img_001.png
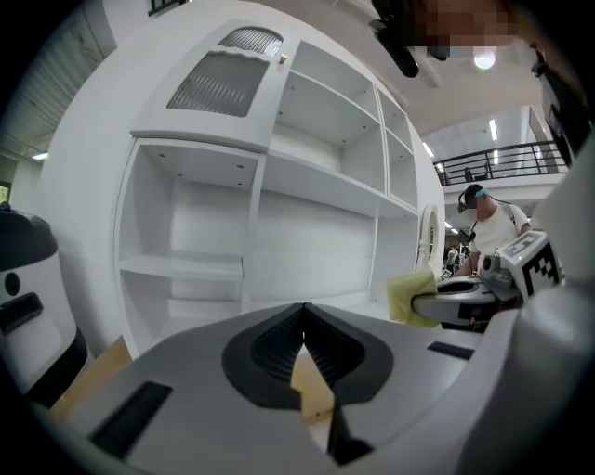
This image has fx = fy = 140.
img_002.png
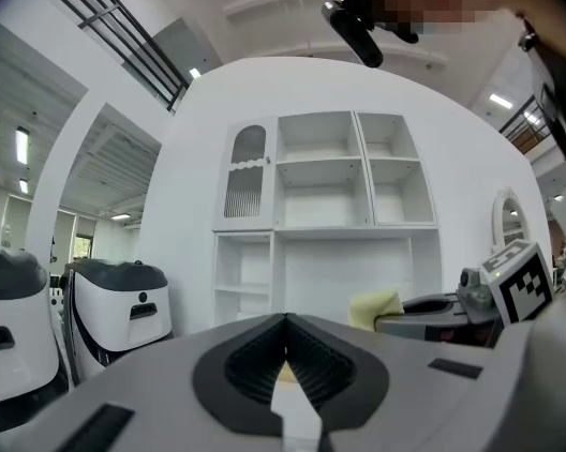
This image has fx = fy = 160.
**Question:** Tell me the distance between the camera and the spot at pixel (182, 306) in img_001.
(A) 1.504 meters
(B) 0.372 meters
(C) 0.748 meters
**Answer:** (B)

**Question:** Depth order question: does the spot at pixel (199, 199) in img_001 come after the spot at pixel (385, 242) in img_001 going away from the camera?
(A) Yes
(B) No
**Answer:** (B)

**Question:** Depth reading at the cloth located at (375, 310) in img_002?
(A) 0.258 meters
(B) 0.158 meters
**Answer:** (B)

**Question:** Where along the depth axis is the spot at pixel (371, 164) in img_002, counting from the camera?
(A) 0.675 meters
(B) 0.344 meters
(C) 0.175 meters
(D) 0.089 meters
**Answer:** (A)

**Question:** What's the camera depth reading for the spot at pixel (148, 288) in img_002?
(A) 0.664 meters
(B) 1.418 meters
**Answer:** (A)

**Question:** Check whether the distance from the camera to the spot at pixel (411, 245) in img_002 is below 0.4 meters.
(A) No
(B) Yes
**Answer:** (A)

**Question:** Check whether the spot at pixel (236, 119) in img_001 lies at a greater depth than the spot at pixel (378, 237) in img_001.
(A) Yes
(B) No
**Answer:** (B)

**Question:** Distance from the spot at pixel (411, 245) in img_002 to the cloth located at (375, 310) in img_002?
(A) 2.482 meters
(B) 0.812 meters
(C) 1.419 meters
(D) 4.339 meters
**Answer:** (B)

